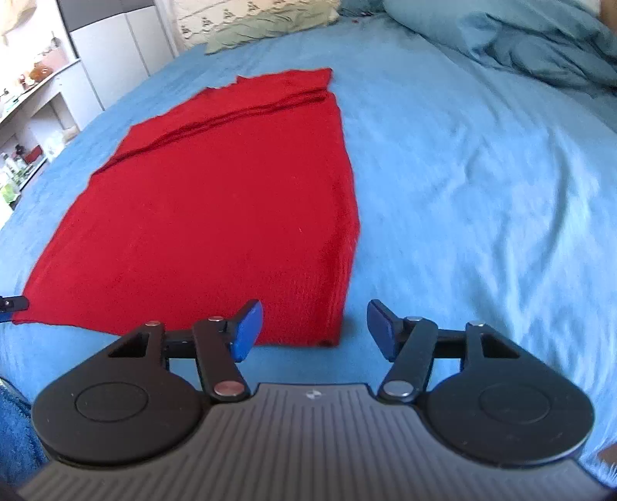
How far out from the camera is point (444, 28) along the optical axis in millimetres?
419

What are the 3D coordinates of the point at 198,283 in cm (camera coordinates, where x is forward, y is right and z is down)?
(19.1, -8.2, 2.8)

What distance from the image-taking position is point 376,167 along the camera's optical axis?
0.24 meters

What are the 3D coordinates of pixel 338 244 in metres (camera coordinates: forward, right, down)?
(0.191, 0.016, -0.001)

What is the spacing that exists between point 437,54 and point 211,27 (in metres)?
1.50

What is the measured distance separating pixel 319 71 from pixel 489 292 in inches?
19.62

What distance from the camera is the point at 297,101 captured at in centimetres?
38.0

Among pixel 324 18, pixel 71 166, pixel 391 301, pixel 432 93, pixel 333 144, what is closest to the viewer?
pixel 391 301

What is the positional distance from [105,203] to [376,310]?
0.36 metres

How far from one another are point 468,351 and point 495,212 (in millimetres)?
154

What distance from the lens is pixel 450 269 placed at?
0.16 m

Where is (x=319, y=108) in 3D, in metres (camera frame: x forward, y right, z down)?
(0.351, 0.009, -0.181)

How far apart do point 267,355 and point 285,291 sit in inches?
1.64

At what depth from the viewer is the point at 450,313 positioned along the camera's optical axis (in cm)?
14.2

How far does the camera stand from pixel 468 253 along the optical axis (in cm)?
16.5

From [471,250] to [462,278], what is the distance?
24mm

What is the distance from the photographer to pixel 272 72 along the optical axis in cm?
54.5

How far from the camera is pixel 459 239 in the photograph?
6.82 inches

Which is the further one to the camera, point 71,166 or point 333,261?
point 71,166

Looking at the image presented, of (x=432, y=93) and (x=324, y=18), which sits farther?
(x=324, y=18)

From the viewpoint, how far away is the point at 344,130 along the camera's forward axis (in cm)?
29.7

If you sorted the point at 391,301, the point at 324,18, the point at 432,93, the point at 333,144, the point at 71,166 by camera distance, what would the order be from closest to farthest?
1. the point at 391,301
2. the point at 333,144
3. the point at 432,93
4. the point at 71,166
5. the point at 324,18
